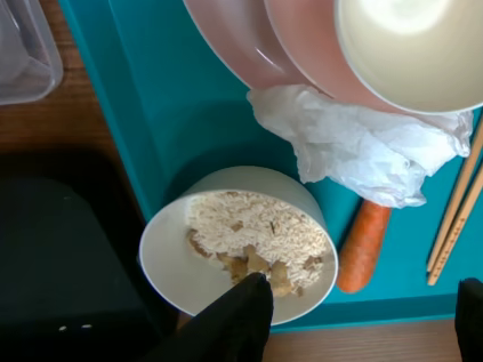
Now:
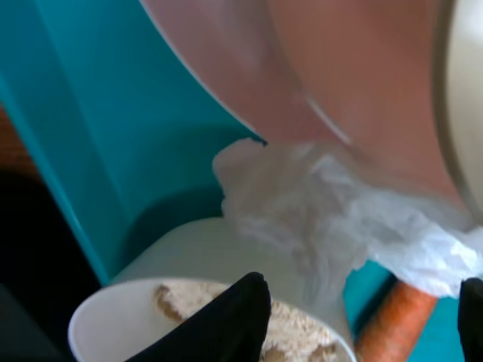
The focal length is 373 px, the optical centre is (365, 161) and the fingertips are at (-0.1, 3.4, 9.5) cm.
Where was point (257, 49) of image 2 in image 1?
[253, 36]
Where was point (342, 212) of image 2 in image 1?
[315, 124]
